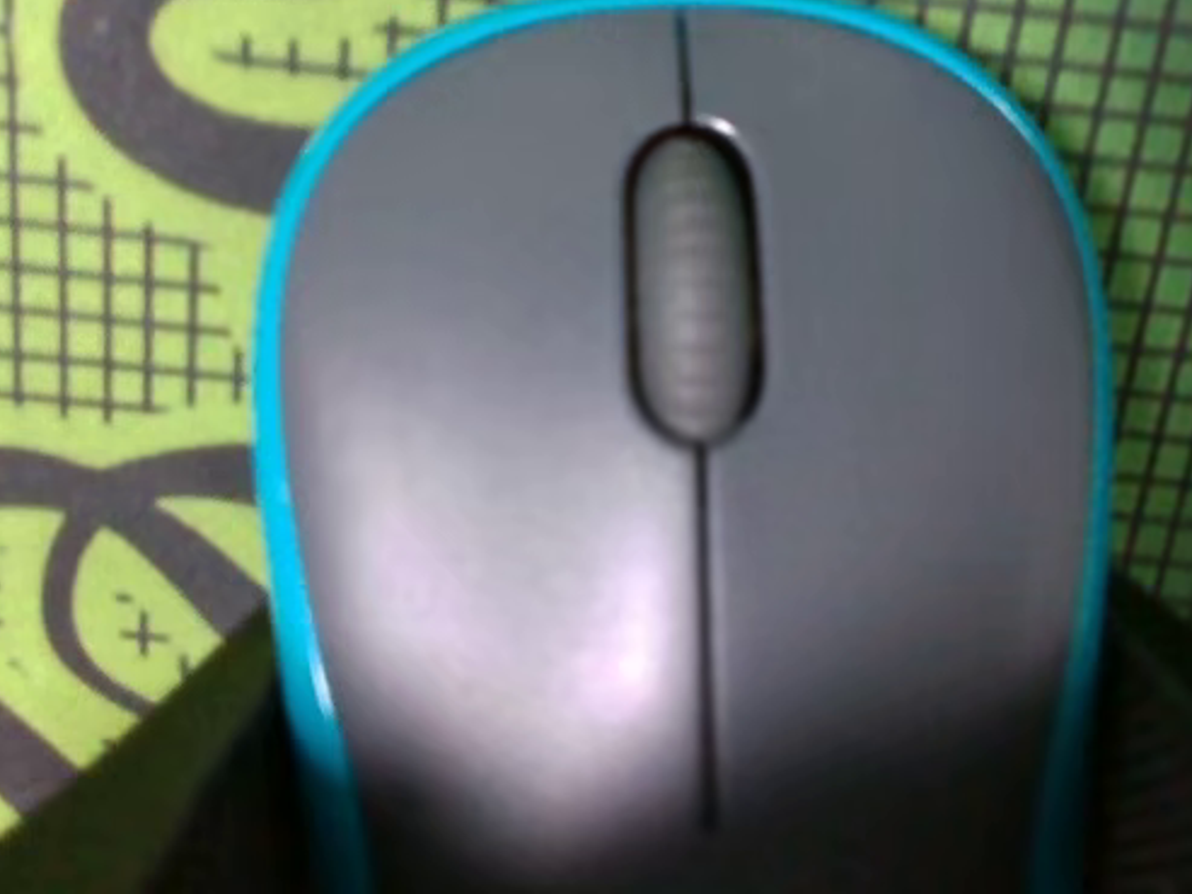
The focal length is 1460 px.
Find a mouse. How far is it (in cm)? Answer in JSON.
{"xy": [685, 409], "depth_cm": 9.4}
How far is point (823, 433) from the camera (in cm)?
9.4
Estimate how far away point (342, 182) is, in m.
0.10
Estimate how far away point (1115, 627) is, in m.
0.11
